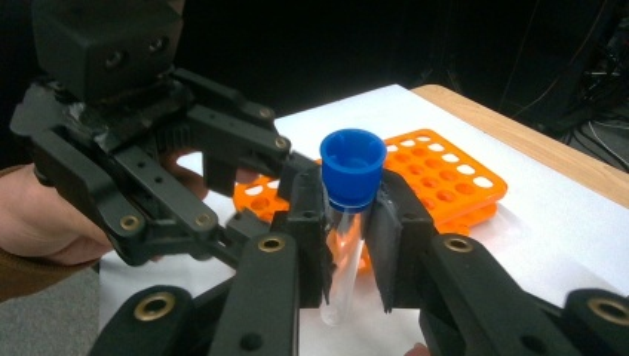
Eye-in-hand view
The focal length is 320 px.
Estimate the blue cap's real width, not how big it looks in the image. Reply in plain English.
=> roughly 13 mm
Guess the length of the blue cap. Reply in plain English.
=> Estimated 19 mm.
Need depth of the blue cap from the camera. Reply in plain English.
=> 73 mm from the camera.
